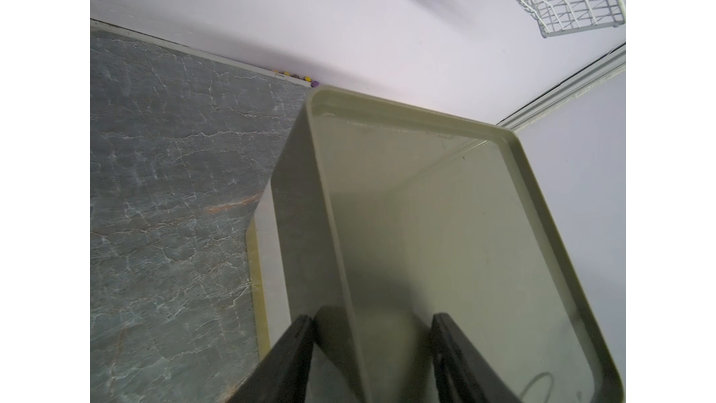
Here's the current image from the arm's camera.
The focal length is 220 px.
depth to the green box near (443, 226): 4.9 inches.
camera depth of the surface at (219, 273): 9.4 inches.
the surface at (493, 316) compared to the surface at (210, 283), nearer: The surface at (493, 316).
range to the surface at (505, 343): 4.7 inches.
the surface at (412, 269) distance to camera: 4.2 inches.
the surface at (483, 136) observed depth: 6.8 inches.
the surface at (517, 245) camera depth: 6.0 inches.
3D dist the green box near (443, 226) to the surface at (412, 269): 1.3 inches.
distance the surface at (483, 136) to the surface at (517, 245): 3.2 inches.
